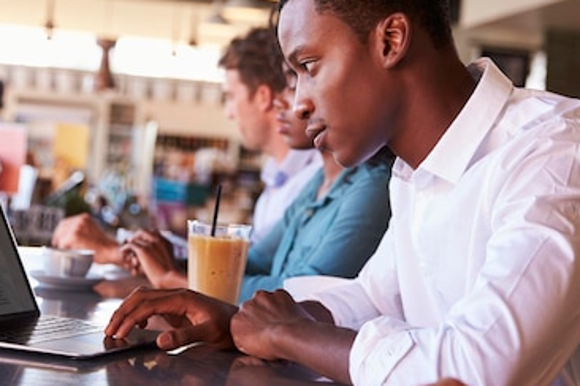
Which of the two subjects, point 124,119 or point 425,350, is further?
point 124,119

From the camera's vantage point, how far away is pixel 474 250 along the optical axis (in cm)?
184

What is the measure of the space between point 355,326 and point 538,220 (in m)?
0.63

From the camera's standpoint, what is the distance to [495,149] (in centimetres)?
187

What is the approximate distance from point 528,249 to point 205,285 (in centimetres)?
97

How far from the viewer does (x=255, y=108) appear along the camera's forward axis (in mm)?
4265

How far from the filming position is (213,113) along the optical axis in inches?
647

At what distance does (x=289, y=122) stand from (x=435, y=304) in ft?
4.50

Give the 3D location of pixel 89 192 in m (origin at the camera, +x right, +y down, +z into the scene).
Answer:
(-1.32, -0.01, 7.95)

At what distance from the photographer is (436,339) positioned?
153 centimetres

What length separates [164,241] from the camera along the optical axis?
9.60 feet

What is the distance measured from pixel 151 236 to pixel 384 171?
589mm

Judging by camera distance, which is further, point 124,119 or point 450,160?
point 124,119

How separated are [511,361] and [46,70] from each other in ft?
48.4

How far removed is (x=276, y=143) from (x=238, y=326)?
2.50 meters

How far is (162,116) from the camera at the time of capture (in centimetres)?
1630

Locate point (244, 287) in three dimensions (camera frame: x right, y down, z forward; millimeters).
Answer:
(-111, 232, 2977)

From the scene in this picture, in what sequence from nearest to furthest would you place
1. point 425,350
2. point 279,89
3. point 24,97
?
point 425,350 → point 279,89 → point 24,97

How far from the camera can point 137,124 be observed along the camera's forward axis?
1592 cm

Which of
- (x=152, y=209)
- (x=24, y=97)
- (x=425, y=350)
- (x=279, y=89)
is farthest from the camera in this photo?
(x=24, y=97)

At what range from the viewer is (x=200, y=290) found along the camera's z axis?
2401 millimetres

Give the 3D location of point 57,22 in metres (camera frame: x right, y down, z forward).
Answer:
(-3.08, -2.26, 15.97)

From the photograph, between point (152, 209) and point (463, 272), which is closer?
point (463, 272)
